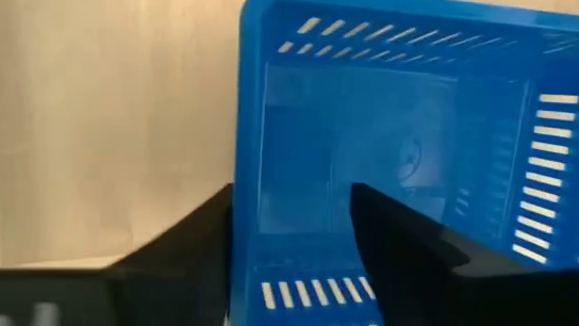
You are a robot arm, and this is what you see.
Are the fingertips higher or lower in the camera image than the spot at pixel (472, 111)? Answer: The fingertips are lower in the camera image.
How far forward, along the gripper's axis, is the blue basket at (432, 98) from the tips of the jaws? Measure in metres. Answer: Close to 0.040 m.
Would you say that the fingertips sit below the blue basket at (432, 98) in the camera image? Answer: Yes.
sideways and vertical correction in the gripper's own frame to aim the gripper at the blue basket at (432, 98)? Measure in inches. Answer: It's 2.2 in right and 0.8 in up.
